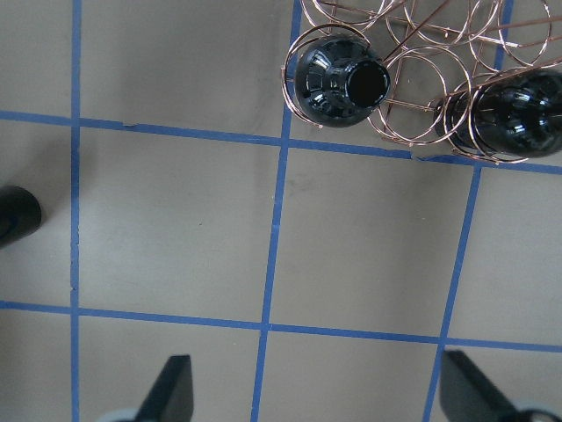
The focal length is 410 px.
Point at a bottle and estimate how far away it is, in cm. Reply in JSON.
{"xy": [342, 79], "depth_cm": 23.3}
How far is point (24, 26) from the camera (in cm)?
45.1
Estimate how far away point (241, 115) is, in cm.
47.7
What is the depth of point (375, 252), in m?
0.517
